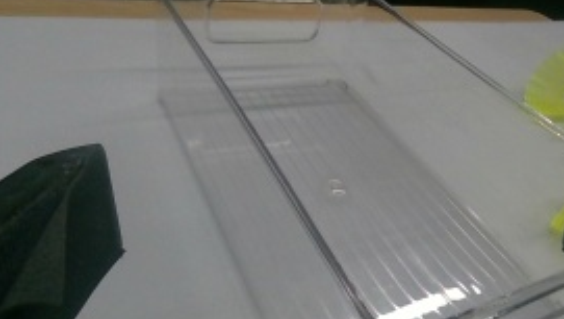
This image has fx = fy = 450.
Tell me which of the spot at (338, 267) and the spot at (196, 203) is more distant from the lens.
spot at (196, 203)
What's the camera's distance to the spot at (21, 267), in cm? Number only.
6.3
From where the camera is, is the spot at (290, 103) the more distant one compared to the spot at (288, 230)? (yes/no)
Yes
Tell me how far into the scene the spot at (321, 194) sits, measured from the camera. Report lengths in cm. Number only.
26.8
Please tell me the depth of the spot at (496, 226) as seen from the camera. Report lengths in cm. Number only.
26.7
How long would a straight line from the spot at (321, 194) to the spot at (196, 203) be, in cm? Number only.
7.2
